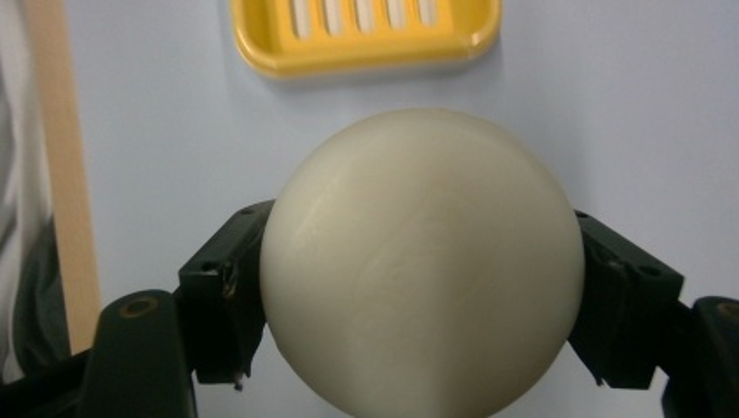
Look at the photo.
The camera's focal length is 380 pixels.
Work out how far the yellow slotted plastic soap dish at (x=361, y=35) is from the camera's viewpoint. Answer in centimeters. 20.5 cm
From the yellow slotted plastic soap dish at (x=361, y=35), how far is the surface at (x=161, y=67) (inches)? 4.4 in
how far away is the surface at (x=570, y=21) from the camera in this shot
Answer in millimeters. 222 mm
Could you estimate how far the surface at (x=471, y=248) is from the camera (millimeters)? 63 mm
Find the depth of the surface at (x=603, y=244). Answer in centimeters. 7.3 cm
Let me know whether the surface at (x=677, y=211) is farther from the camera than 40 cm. Nope
